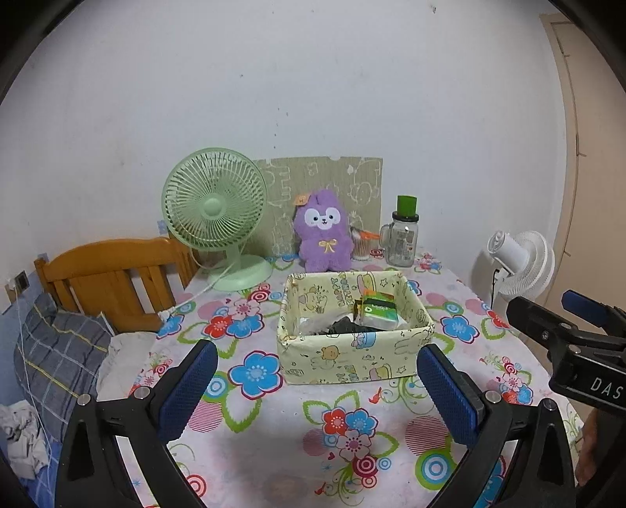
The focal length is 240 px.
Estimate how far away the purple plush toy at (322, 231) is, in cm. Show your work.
Physical size ≈ 12.4 cm
Opposite edges: (300, 236), (348, 227)
Apparent size = √((348 - 300)² + (236 - 227)²) = 49 px
Depth = focal length × physical size / apparent size = 240 × 12.4 / 49 = 60.7 cm
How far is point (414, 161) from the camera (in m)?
0.623
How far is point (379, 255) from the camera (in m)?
0.693
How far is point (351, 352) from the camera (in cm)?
26.9
